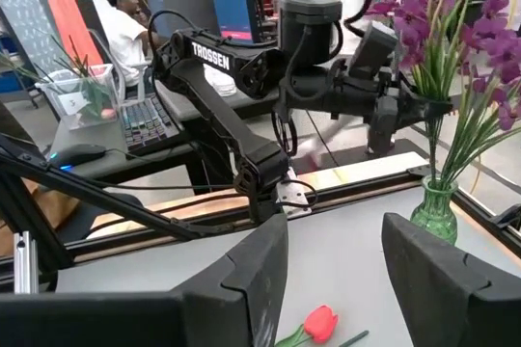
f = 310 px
**Question:** Sideways adjustment for the green vase near (437, 208)?
**Answer:** Close to 180mm right.

**Question:** Let me know the depth of the green vase near (437, 208).
**Answer:** Roughly 453mm.

**Question:** Please estimate the fingertips' distance from the pink-red bud near (321, 323).
**Answer:** Roughly 327mm.

